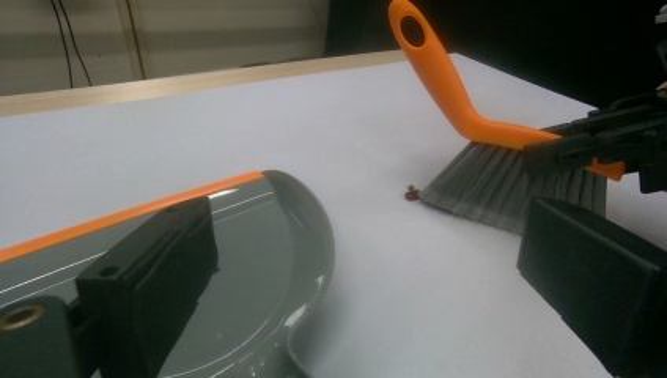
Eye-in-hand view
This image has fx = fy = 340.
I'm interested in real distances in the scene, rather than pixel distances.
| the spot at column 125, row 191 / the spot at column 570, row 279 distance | 26.7 cm |
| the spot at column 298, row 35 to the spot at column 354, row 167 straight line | 150.5 cm |
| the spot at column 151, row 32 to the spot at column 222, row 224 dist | 134.9 cm |
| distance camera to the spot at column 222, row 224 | 22.9 cm |
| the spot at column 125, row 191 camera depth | 24.6 cm |
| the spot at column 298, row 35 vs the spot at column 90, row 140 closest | The spot at column 90, row 140 |
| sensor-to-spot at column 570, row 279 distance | 7.1 cm |
